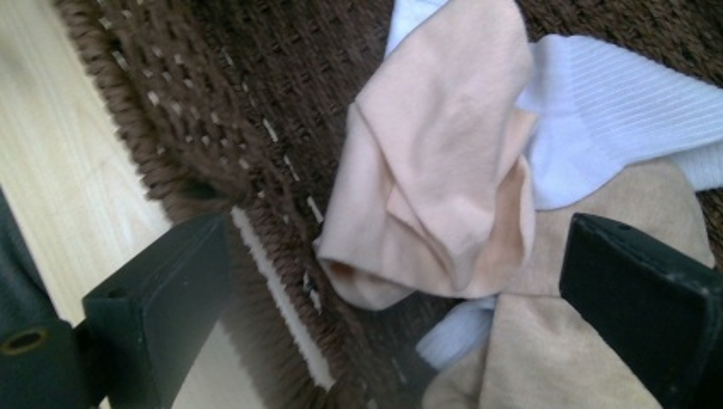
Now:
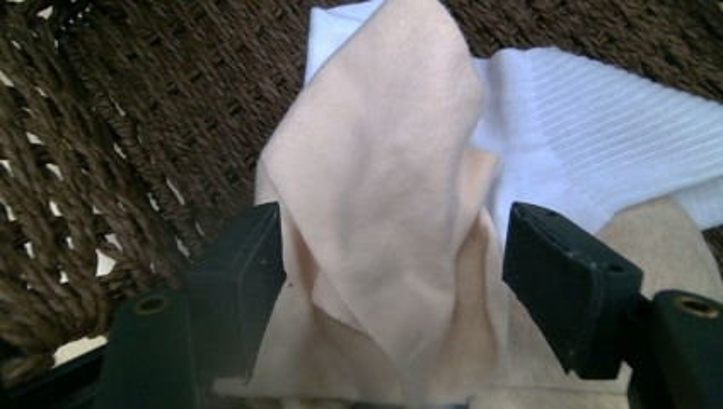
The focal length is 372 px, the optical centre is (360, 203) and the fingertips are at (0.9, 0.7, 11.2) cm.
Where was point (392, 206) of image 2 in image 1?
[455, 142]
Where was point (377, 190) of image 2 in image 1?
[446, 127]
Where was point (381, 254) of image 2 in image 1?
[443, 176]
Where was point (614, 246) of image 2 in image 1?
[622, 190]
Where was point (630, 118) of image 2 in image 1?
[645, 94]
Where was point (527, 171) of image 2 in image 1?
[559, 132]
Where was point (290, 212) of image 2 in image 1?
[378, 140]
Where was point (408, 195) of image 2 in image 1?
[468, 133]
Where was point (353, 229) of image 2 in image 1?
[425, 156]
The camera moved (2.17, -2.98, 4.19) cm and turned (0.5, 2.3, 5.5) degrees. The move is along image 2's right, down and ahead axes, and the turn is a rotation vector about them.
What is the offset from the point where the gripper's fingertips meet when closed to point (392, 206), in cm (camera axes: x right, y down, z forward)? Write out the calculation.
Same point in image 1: (455, 142)
Lens distortion: small
Corrected for the turn = (455, 142) rotated by (-0.5, -2.3, -5.5) degrees = (433, 138)
Disparity in y = 138 - 206 = -68 px
Pixels from centre = 138 - 203 = -65 px
Depth = (focal length * move down - pixels from centre * move ahead) / disparity = (372 * (-2.98) - (-65) * 4.19) / (-68) = (-1108.56 - (-272.35)) / (-68) = -836.21 / (-68) = 12.3 cm
Right of the camera = (x - centre x) * depth / focal length = (392 - 360) * 12.3 / 372 = 1.1 cm
Down from the camera = (y - centre y) * depth / focal length = (206 - 203) * 12.3 / 372 = 0.1 cm
Offset = (right, down, depth) - fingertips = (1.1, 0.1, 12.3) - (0.9, 0.7, 11.2) = (0.2, -0.6, 1.1) cm
Would the fingertips close on that exact spot? maybe
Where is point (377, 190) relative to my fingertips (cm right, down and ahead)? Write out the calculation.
Same point in image 1: (446, 127)
Lens distortion: small
Corrected for the turn = (446, 127) rotated by (-0.5, -2.3, -5.5) degrees = (423, 124)
Disparity in y = 124 - 190 = -66 px
Pixels from centre = 124 - 203 = -79 px
Depth = (focal length * move down - pixels from centre * move ahead) / disparity = (372 * (-2.98) - (-79) * 4.19) / (-66) = (-1108.56 - (-331.01)) / (-66) = -777.55 / (-66) = 11.8 cm
Right of the camera = (x - centre x) * depth / focal length = (377 - 360) * 11.8 / 372 = 0.5 cm
Down from the camera = (y - centre y) * depth / focal length = (190 - 203) * 11.8 / 372 = -0.4 cm
Offset = (right, down, depth) - fingertips = (0.5, -0.4, 11.8) - (0.9, 0.7, 11.2) = (-0.4, -1.1, 0.6) cm
Would the fingertips close on that exact spot? maybe
